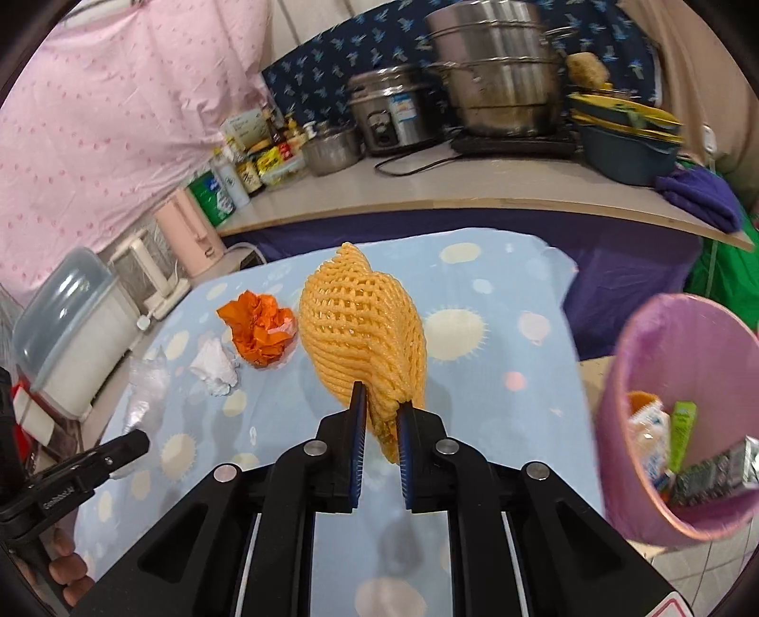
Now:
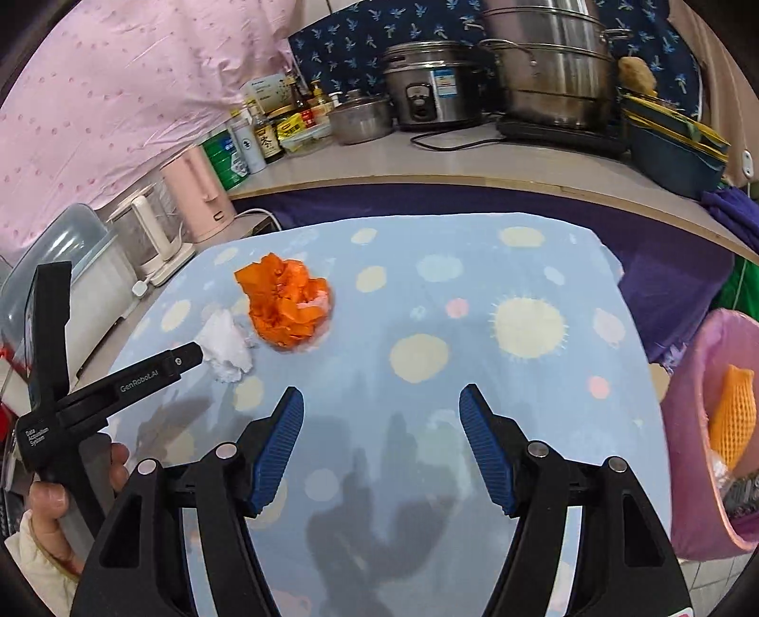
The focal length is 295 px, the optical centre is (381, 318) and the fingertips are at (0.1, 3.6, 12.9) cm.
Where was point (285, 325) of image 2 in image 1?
[258, 347]
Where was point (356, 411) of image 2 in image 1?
[312, 411]
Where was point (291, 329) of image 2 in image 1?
[262, 350]
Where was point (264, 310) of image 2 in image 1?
[243, 337]
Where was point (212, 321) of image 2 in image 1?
[205, 348]
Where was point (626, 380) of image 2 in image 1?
[548, 374]
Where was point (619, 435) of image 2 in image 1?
[535, 424]
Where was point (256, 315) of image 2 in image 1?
[238, 341]
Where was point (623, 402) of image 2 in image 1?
[541, 394]
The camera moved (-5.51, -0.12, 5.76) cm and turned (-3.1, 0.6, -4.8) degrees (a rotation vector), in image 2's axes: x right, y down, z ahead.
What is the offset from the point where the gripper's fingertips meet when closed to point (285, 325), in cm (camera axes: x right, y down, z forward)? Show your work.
Match in image 1: (258, 347)
Lens distortion: too large to triangulate
Estimated depth ≈ 23.5 cm
Right of the camera ≈ -7.9 cm
Down from the camera ≈ 0.5 cm
From the fingertips = (right, down, depth) - fingertips = (-7.9, 0.5, 23.5) - (0.1, 3.6, 12.9) = (-8.0, -3.1, 10.6) cm
Between the fingers? no
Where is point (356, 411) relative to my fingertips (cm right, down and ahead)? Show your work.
Match in image 1: (312, 411)
Lens distortion: too large to triangulate
Estimated depth ≈ 20.4 cm
Right of the camera ≈ -1.8 cm
Down from the camera ≈ 6.7 cm
From the fingertips = (right, down, depth) - fingertips = (-1.8, 6.7, 20.4) - (0.1, 3.6, 12.9) = (-1.9, 3.1, 7.5) cm
Between the fingers? no
